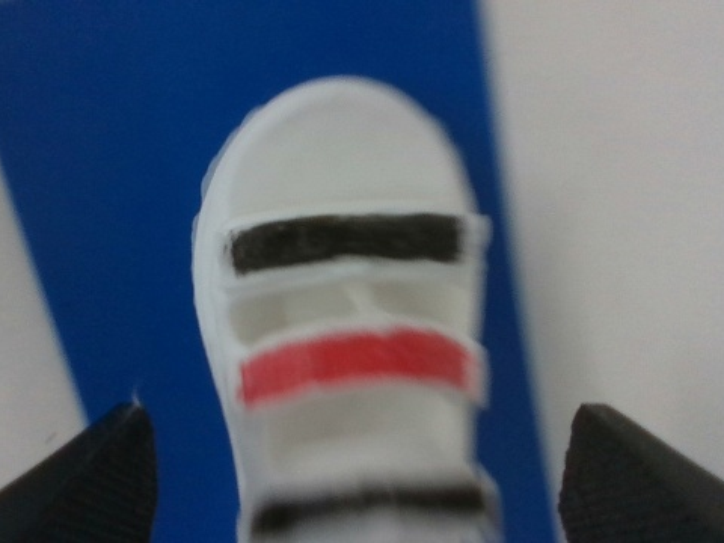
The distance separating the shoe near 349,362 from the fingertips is 2 cm.
